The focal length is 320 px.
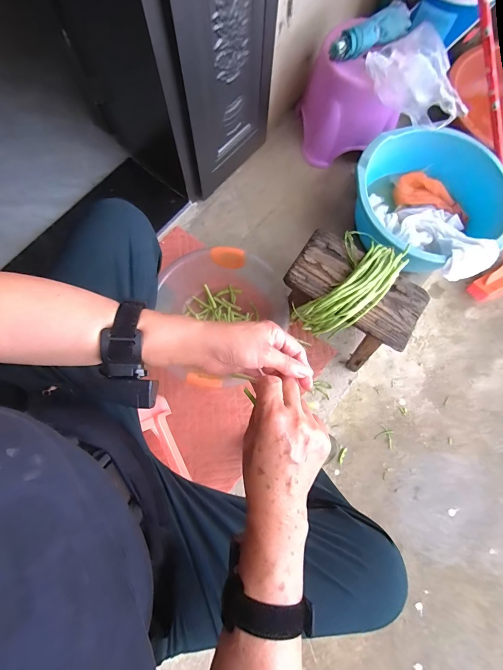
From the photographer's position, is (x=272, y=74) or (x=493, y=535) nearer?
(x=272, y=74)

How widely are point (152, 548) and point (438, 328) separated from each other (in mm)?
848

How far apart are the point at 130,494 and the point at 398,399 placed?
73.2cm

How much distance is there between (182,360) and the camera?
1.011 ft

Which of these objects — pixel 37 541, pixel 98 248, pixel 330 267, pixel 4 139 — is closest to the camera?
pixel 37 541

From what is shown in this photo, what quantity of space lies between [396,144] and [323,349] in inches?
19.19

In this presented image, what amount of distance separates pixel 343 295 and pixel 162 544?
0.48 metres

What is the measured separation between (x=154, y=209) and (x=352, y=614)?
831mm

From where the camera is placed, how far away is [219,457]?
74.8cm

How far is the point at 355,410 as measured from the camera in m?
0.84

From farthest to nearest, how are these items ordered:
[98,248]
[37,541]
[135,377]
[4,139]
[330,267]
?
1. [4,139]
2. [330,267]
3. [98,248]
4. [135,377]
5. [37,541]

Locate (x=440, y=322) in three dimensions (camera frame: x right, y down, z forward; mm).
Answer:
(516, -33, 862)

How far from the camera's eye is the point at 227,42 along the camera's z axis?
51.8 cm

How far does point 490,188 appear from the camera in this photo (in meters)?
0.69

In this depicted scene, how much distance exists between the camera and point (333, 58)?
63.4cm

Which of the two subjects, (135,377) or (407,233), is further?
(407,233)

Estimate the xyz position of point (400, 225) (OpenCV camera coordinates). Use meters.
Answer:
(0.358, -0.264, 0.761)

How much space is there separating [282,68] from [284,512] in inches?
33.50

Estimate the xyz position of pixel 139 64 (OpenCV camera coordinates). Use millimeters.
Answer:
(-227, -549, 641)

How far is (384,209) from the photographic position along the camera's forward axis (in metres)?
0.79

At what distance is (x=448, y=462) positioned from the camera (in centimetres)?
79.6

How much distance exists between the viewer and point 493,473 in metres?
0.78

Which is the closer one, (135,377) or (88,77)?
(135,377)
